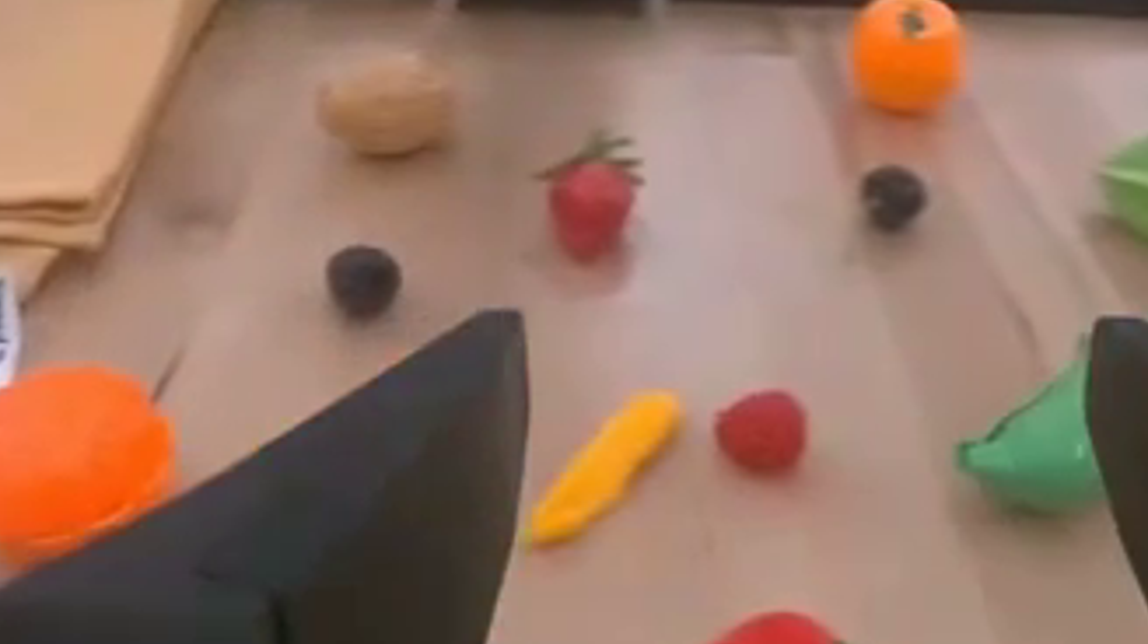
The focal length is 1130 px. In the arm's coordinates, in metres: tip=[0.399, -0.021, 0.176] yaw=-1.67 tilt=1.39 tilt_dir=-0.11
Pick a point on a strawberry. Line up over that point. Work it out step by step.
Strawberry: pixel (596, 183)
Going straight down, the gripper lands: below the image
Error right in the image ≈ -0.037 m
Error up in the image ≈ 0.274 m
Image right, in the arm's axes = (cos(yaw), sin(yaw)) = (cos(-1.67), sin(-1.67)) = (-0.099, -0.995)
Image up, in the arm's axes = (-sin(yaw), cos(yaw)) = (0.995, -0.099)
Move = error right × image right + error up × image up = -0.037 × (-0.099, -0.995) + 0.274 × (0.995, -0.099) = (0.276, 0.010) m
Target = tip + move = (0.399, -0.021) + (0.276, 0.010) = (0.675, -0.011) m
Distance to move = √(0.276² + 0.010²) = 0.276 m
Already lined up (within 0.02 m)? 0.276 ≥ 0.02, so no
